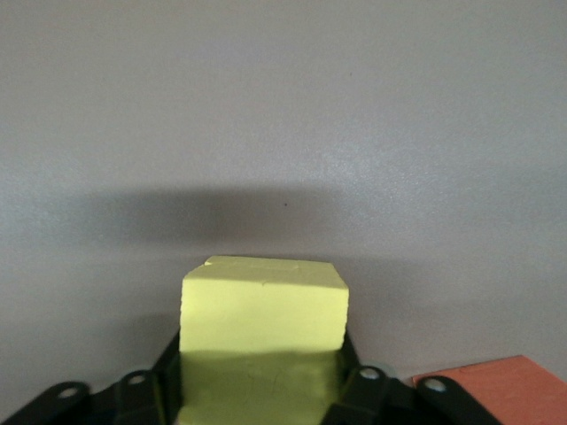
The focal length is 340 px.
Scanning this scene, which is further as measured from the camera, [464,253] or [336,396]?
[464,253]

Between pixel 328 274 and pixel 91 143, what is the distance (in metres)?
0.14

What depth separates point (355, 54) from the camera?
179 millimetres

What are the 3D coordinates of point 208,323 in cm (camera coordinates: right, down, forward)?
(-2.9, 4.1, 12.9)

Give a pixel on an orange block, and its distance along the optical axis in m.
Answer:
(497, 387), 0.161 m

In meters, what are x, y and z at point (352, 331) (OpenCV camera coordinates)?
(0.036, 0.063, 0.184)

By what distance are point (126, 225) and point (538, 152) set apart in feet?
0.73

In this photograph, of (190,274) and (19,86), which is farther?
(19,86)

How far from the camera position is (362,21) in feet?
0.59

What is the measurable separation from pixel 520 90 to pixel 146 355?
0.24m

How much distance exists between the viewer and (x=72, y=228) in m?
0.18

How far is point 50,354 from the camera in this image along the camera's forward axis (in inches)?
7.32

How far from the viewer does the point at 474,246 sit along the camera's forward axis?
0.18 meters

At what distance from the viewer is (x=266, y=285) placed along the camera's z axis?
12.9 cm

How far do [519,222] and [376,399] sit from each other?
0.450ft

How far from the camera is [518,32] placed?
17.7 centimetres

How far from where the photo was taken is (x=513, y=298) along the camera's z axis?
181 mm
